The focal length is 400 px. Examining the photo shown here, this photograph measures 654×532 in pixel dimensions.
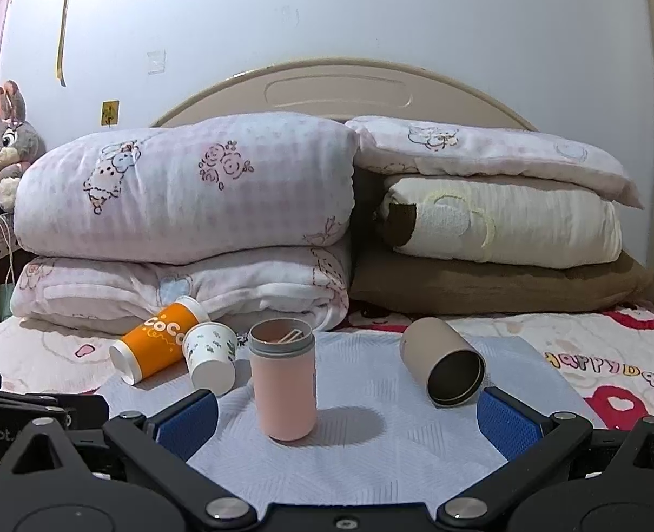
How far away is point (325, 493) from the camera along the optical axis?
0.302 metres

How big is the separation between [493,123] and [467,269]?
54.8 centimetres

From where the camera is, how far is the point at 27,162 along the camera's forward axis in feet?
3.589

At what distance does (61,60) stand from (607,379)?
180.8cm

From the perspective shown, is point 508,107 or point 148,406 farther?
point 508,107

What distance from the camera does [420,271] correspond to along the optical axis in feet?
2.276

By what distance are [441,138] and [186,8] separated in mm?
964

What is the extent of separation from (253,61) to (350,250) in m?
0.701

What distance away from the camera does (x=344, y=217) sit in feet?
2.067

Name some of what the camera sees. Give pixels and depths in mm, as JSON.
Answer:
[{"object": "white leaf-print cup", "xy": [211, 353], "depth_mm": 441}, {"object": "pink cup", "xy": [284, 380], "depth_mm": 343}, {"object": "tan cup", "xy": [441, 361], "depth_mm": 399}]

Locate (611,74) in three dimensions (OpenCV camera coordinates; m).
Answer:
(0.911, -0.656, 0.965)

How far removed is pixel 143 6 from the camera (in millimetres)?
1049

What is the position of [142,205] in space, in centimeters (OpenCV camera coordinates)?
(-28.1, -9.6, 56.7)

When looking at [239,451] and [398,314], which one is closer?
[239,451]

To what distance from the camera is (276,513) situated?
0.054 m

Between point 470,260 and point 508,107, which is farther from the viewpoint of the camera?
point 508,107

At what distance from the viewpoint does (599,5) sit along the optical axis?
0.900 metres

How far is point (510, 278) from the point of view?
683 mm
